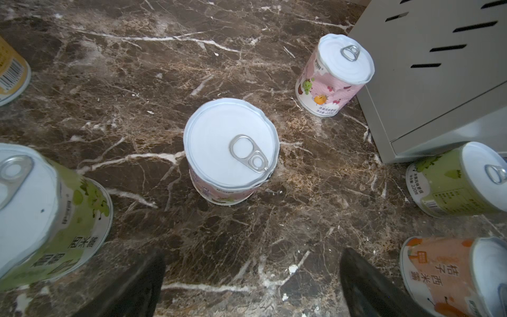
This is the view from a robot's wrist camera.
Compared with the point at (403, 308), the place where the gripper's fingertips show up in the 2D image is higher.
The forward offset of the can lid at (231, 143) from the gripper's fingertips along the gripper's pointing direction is 6.7 centimeters.
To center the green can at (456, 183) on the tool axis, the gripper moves 22.6 centimeters right and 2.2 centimeters down.
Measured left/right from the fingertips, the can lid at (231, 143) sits 1.4 centimeters left.
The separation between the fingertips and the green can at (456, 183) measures 24.7 centimeters.
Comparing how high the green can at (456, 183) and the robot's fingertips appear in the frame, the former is higher.
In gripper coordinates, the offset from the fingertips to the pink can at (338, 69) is 10.2 centimeters right, 8.1 centimeters up and 15.9 centimeters forward.
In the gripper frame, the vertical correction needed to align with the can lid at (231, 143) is 3.5 centimeters up.
